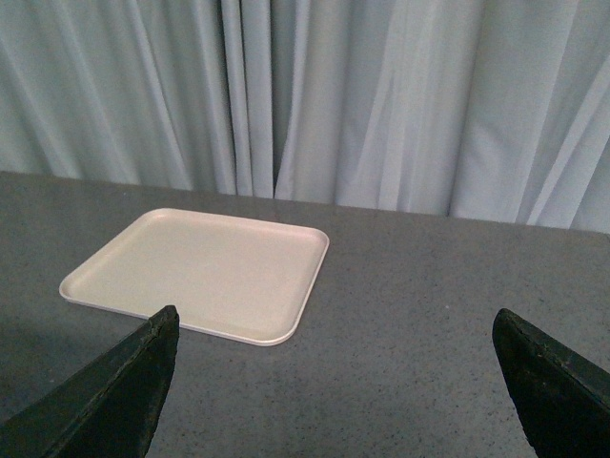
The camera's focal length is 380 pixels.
Q: What depth does the camera see the surface at (519, 115) at? A rough figure will do.
A: 49 centimeters, roughly.
Q: Find the distance between the surface at (506, 81) and the plate @ (200, 272). A rough figure will do.
A: About 47 centimeters, straight-line.
Q: Estimate the distance between the camera and the surface at (487, 36). A rough figure will do.
A: 47 centimeters from the camera.
Q: What distance separates the surface at (111, 423) from the camera? A rough figure will do.
A: Approximately 7 centimeters.
Q: which one is more distant the surface at (201, 98) or the surface at (531, 287)
A: Farther: the surface at (201, 98)
